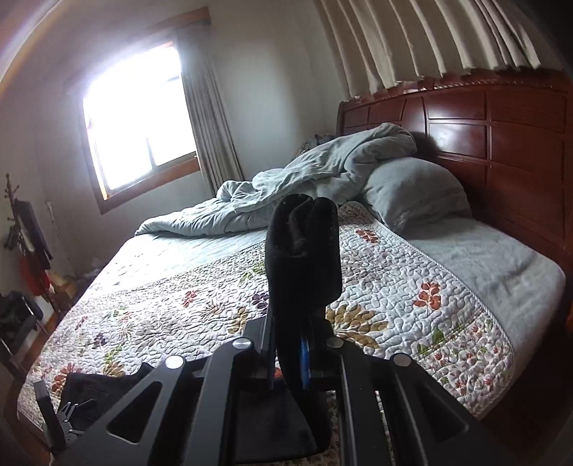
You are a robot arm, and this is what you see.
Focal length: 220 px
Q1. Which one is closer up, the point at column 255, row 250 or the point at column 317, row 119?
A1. Should be the point at column 255, row 250.

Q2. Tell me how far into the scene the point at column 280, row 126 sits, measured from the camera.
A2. The point at column 280, row 126 sits about 1.98 m away.

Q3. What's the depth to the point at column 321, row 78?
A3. Roughly 1.78 m.

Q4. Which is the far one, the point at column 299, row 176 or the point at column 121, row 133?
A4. I'd go with the point at column 121, row 133.

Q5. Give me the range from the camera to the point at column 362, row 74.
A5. It's roughly 1.06 m from the lens.

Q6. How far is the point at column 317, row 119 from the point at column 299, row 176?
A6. My estimate is 1.59 m.

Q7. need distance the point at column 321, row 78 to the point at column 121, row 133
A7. Around 2.26 m.

